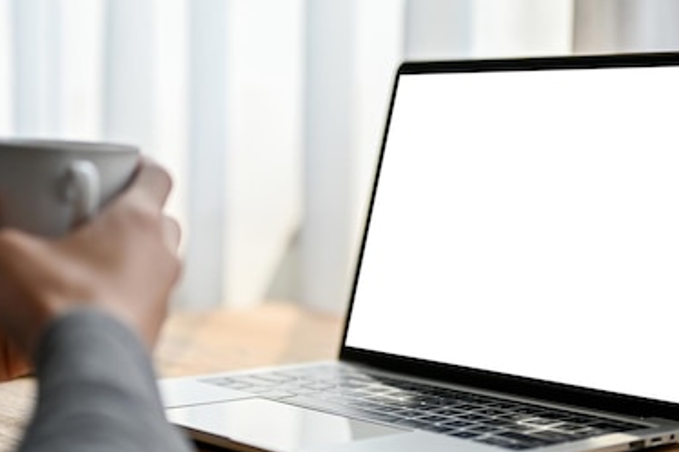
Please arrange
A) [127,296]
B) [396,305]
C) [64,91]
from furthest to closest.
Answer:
[64,91], [396,305], [127,296]

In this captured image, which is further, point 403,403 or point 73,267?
point 403,403

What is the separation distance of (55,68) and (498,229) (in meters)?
1.18

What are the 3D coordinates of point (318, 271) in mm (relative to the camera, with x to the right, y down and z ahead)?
(-27, 59, 1736)

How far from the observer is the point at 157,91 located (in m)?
1.92

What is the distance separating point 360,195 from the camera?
169 cm

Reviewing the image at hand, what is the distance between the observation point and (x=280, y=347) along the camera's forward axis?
143 centimetres

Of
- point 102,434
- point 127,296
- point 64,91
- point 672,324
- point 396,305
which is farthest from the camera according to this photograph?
point 64,91

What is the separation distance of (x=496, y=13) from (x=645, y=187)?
0.59 m

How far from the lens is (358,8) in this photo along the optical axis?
170 cm

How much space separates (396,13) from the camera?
167cm

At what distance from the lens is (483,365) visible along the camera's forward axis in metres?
1.02

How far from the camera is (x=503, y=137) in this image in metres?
1.07

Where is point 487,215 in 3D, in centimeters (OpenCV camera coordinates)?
(12, -1, 106)

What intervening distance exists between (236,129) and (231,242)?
157 mm

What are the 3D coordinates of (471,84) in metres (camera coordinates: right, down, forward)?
(0.11, -0.12, 1.11)

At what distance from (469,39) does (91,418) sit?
1079 mm

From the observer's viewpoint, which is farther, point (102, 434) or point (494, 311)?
point (494, 311)

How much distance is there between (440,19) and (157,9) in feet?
1.72

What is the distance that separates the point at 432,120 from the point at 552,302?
0.22 m

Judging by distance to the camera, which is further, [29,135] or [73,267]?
[29,135]

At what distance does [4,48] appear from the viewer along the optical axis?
2147 millimetres

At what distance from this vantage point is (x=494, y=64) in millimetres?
1101
